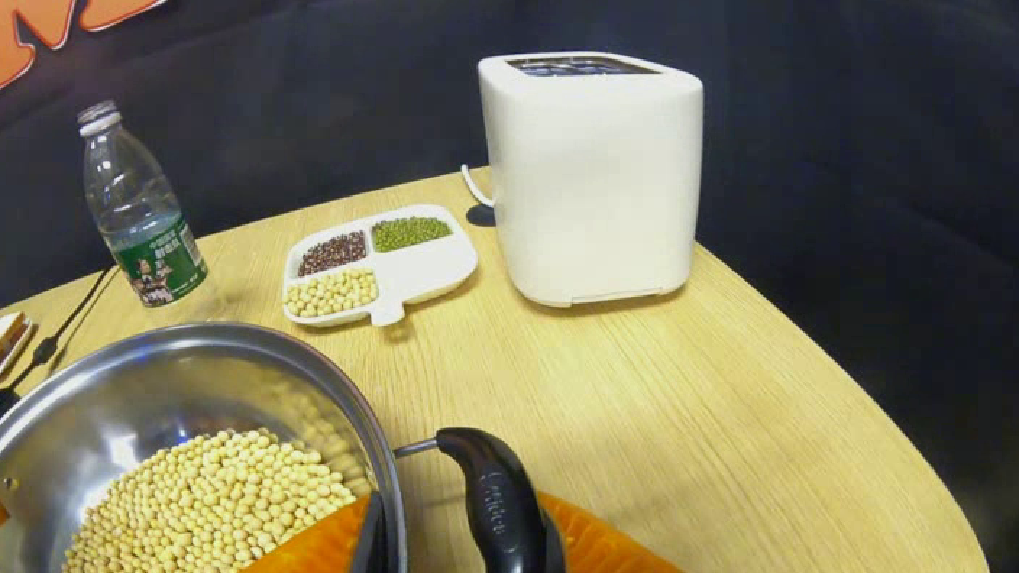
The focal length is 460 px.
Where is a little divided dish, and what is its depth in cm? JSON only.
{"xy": [417, 269], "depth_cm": 34.4}
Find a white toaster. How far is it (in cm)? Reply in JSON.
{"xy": [591, 113], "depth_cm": 21.1}
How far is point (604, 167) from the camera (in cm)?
22.9
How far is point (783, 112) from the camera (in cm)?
48.3
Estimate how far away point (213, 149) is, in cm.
54.2
